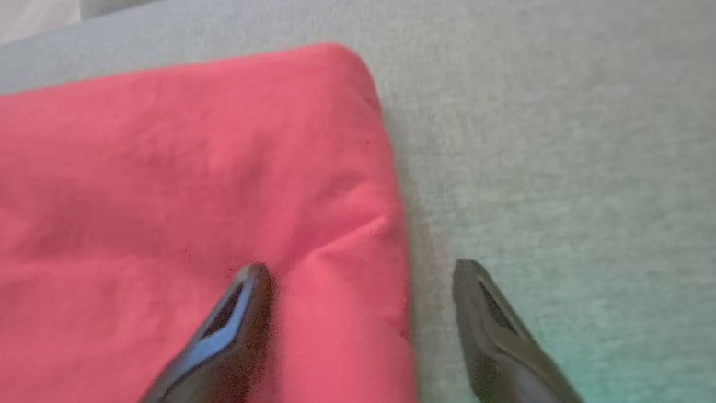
In this picture, how far from the camera is the grey cushion at (687, 103), in m? Return JSON. -> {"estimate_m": 0.128}
Work out whether point (250, 251) or point (218, 42) is the more distant one. Return JSON. -> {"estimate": "point (218, 42)"}
From where this photo was taken, how far away is point (540, 177), in m? Return JSON. -> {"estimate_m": 0.118}
From the camera's viewpoint, is point (11, 23) closer in than point (396, 105)? Return JSON. -> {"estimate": false}
What distance separates point (386, 82) from the camera, in m? Return JSON. -> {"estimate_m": 0.154}
Compute the depth of point (525, 389) in camera coordinates. [m] Return JSON. -> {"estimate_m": 0.070}
